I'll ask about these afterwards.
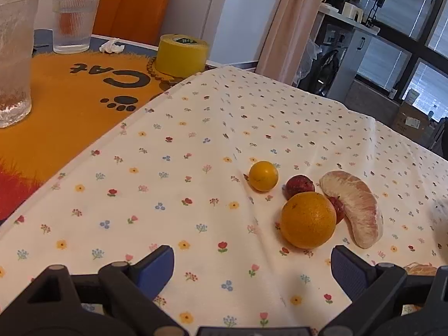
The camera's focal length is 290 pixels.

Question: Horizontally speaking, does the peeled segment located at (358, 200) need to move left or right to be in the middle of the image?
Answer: left

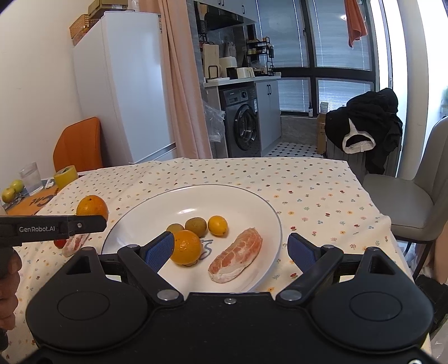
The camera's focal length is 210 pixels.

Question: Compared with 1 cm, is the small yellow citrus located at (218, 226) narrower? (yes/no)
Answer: no

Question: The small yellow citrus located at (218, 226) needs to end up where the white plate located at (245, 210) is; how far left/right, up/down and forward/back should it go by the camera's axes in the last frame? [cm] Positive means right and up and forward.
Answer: [+3.3, +1.8, +1.9]

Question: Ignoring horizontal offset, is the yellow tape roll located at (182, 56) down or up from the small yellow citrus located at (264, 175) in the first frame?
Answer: up

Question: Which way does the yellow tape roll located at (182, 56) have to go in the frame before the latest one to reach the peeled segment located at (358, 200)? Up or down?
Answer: down

